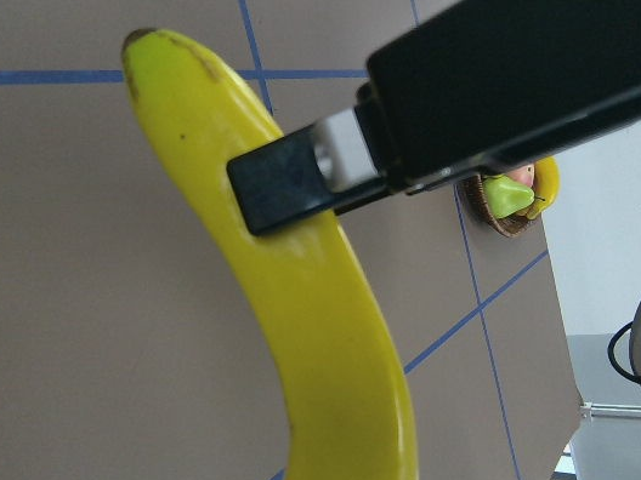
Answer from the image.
What distance separates pixel (146, 423) from the camera? ~446 mm.
For this image, is pixel (202, 375) less than 1000 mm away from the camera? Yes.
For pixel (137, 10) and pixel (534, 275), whose distance to the camera is larger? Pixel (534, 275).
depth from camera for pixel (294, 180) ~139 mm.
Give me the range from the camera to pixel (276, 34). ~637 mm.
For this image, determine the depth of pixel (67, 313). ~410 mm.
Say how far pixel (146, 423) is from pixel (294, 180). ~371 mm.
